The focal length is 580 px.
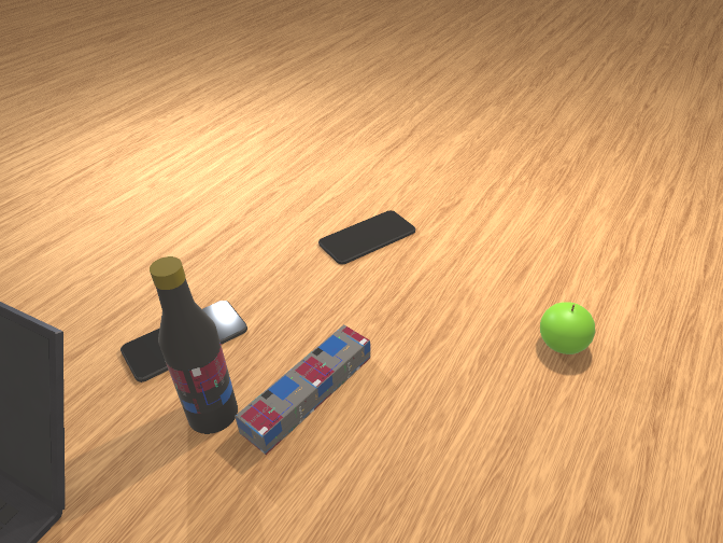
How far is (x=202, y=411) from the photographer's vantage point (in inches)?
25.70

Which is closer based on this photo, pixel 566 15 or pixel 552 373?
pixel 552 373

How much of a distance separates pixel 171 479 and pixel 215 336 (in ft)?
0.558

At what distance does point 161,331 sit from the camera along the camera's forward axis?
1.945 ft

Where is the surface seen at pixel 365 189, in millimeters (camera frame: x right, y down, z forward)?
(8, -155, 1082)

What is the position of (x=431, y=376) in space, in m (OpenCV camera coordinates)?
(0.091, 0.135, 0.735)

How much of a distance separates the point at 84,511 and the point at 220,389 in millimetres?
183

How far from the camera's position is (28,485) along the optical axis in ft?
2.016

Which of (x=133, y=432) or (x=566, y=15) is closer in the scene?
(x=133, y=432)

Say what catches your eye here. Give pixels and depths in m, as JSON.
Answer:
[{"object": "box", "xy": [302, 389], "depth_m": 0.682}, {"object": "phone", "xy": [366, 237], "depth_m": 0.952}, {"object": "bottle", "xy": [193, 351], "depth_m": 0.594}]

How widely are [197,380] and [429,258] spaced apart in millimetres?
436

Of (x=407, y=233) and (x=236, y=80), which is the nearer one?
(x=407, y=233)

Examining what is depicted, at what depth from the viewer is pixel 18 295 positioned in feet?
2.888

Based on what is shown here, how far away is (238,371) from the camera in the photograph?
75.3 centimetres

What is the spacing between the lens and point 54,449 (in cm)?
57.8

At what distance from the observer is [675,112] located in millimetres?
1294

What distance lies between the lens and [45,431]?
1.891 feet
